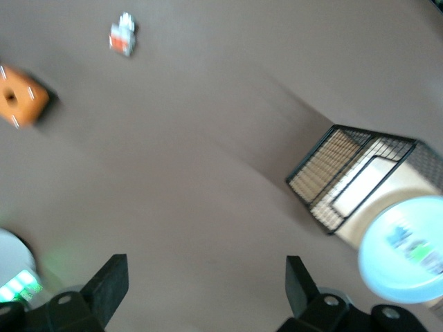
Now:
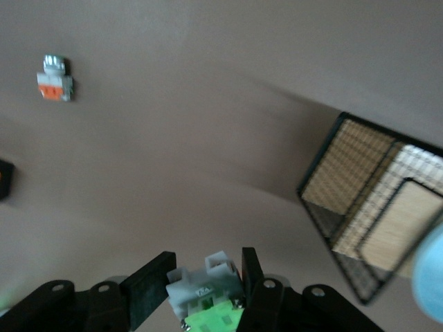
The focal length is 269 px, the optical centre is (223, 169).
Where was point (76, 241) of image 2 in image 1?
[84, 178]
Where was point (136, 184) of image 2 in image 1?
[156, 140]
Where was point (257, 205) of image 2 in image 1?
[251, 184]
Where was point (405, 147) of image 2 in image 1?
[379, 139]
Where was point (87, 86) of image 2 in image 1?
[145, 49]
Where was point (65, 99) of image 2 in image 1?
[126, 53]
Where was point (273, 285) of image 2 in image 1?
on the gripper
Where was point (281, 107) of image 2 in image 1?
[290, 108]
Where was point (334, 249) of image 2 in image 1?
[312, 209]
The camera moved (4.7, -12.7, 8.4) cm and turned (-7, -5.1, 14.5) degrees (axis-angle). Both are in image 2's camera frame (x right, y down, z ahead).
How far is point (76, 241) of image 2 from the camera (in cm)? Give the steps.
Same point in image 1: (84, 178)
Lens distortion: small
Without the rotation = (84, 178) rotated by (7, 5.1, -14.5) degrees = (116, 176)
Shift in y = 176 - 241 = -65 px
Pixels from centre = 176 - 169 = 7 px
Depth = (focal length × move down - pixels from centre × move ahead) / shift = (269 × (-12.7) - 7 × 8.4) / (-65) = (-3416.3 - 58.8) / (-65) = -3475.1 / (-65) = 53.5 cm
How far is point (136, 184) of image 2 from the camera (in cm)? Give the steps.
Same point in image 1: (156, 140)
Lens distortion: small
Without the rotation = (156, 140) rotated by (7, 5.1, -14.5) degrees = (171, 122)
Shift in y = 122 - 184 = -62 px
Pixels from centre = 122 - 169 = -47 px
Depth = (focal length × move down - pixels from centre × move ahead) / shift = (269 × (-12.7) - (-47) × 8.4) / (-62) = (-3416.3 - (-394.8)) / (-62) = -3021.5 / (-62) = 48.7 cm
